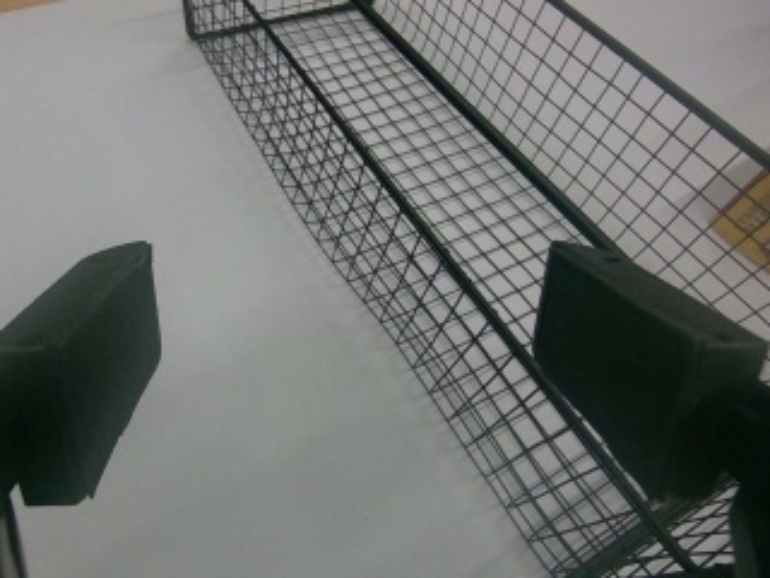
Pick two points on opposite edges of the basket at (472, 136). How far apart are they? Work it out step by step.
Real size ≈ 16.9 cm
Opposite edges: (386, 332), (703, 109)
Apparent size = √((703 - 386)² + (332 - 109)²) = 388 px
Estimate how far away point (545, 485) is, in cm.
21.1
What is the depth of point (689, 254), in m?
0.28
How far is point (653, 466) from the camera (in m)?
0.08
